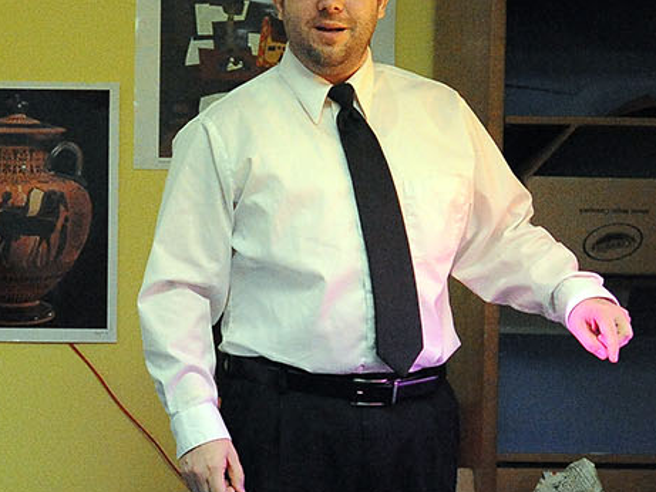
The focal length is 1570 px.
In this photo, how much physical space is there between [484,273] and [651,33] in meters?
0.97

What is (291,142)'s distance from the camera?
2536 mm

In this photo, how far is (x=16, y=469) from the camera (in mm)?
3373

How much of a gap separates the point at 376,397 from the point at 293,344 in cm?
15

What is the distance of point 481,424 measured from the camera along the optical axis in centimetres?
315

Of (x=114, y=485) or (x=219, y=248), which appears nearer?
(x=219, y=248)

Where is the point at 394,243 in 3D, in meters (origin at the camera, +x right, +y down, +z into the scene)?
(0.10, 0.00, 2.48)

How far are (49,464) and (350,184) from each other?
1.23m

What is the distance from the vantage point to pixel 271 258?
2.47 metres

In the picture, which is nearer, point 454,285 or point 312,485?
point 312,485

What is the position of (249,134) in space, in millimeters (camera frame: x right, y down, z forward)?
(-125, -179, 2542)

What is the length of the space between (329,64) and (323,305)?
40 centimetres

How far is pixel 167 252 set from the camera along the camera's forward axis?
2.49m

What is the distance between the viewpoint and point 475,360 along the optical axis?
3.22 meters

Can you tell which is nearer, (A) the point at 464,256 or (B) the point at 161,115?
(A) the point at 464,256

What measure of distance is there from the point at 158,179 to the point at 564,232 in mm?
860

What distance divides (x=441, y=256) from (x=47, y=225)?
1.13 metres

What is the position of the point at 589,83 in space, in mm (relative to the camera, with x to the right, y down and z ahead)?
(535, -340, 3406)

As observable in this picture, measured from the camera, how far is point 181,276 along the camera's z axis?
2475 mm

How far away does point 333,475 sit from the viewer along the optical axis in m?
2.39

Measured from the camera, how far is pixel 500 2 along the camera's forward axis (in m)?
3.12
